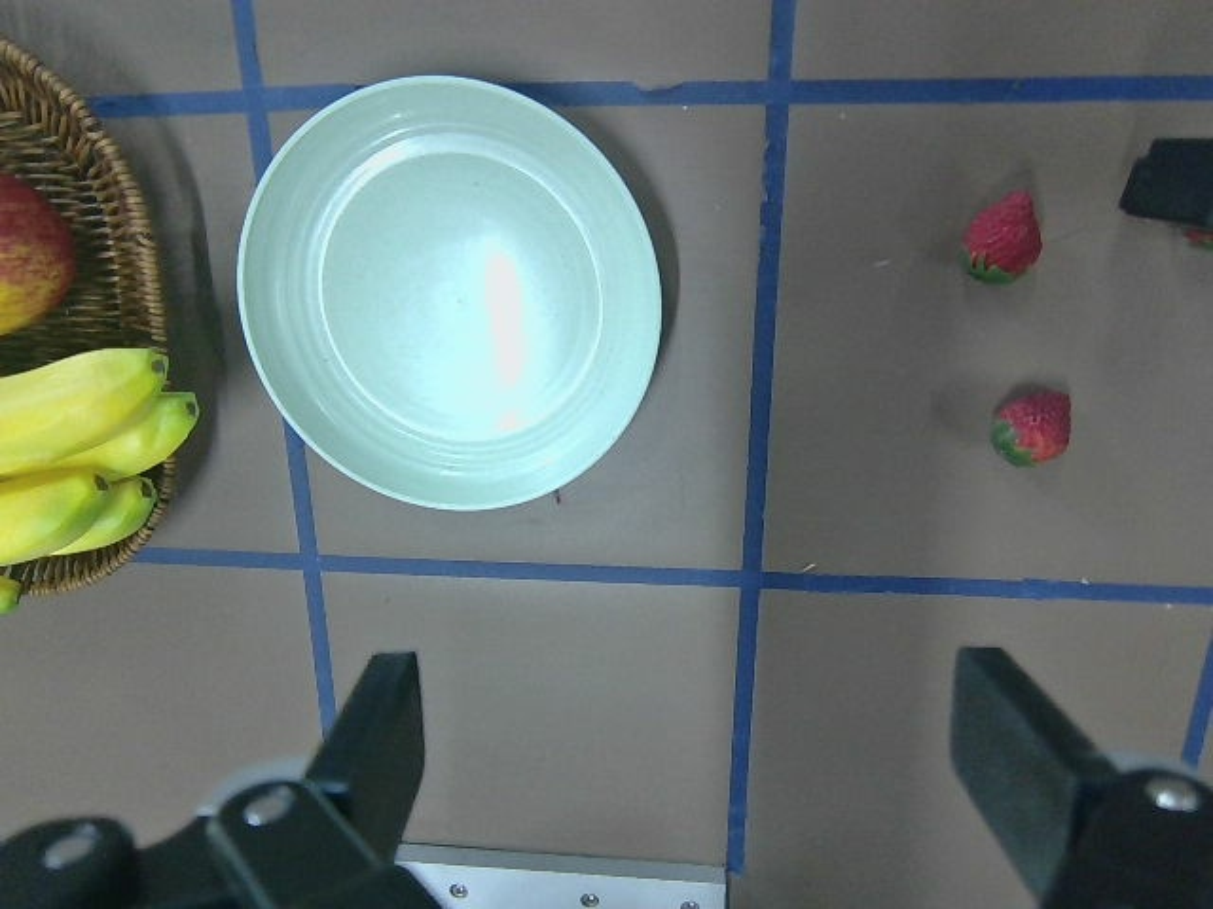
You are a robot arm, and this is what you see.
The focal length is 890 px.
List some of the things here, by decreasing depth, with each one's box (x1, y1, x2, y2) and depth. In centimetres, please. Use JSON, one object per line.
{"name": "yellow banana", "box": [0, 576, 23, 615], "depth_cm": 43.0}
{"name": "light green plate", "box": [237, 76, 661, 509], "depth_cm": 41.9}
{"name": "brown wicker basket", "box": [0, 36, 176, 595], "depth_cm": 41.0}
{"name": "yellow banana", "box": [51, 477, 157, 555], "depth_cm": 40.7}
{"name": "red strawberry", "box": [991, 390, 1071, 466], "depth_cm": 39.5}
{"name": "red apple", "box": [0, 174, 76, 335], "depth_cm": 39.1}
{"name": "yellow banana", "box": [57, 392, 199, 481], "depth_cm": 38.6}
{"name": "yellow banana", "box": [0, 468, 110, 564], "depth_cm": 37.6}
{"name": "red strawberry", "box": [963, 191, 1042, 284], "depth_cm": 36.8}
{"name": "yellow banana", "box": [0, 348, 167, 475], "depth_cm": 35.6}

